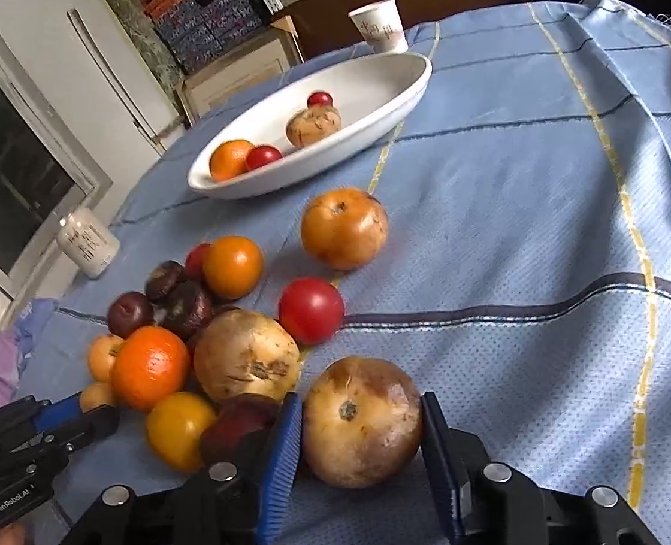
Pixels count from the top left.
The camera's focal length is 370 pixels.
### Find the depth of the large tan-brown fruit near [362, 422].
Roughly 4.1 inches

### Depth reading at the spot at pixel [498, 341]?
Roughly 5.3 inches

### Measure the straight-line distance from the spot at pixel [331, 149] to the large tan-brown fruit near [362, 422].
Roughly 7.5 inches

